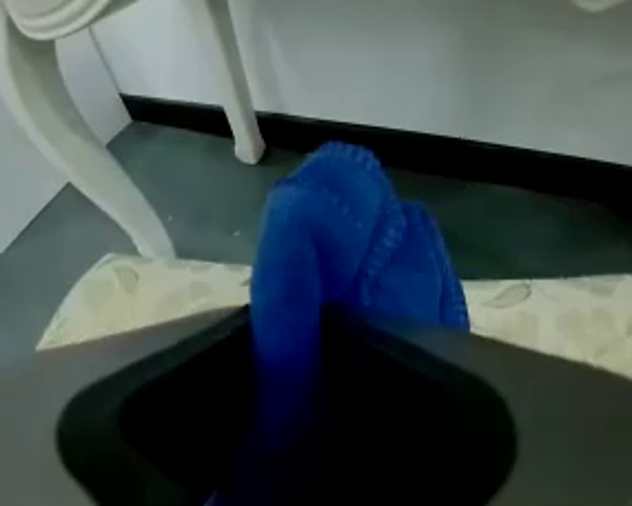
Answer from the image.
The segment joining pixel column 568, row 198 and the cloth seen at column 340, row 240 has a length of 76.9 cm.
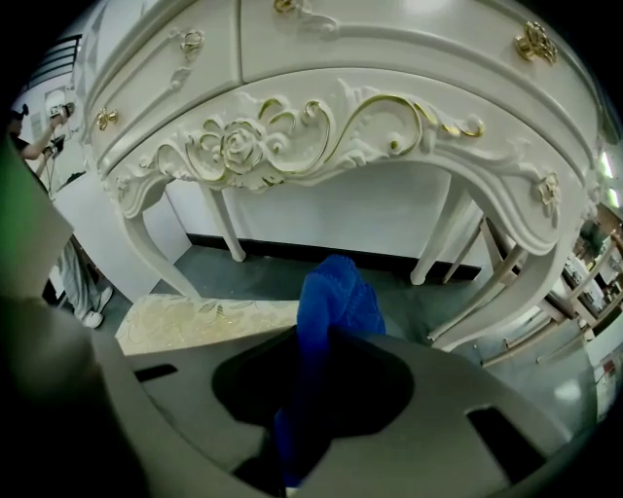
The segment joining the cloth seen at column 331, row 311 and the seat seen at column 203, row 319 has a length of 12.8 cm.
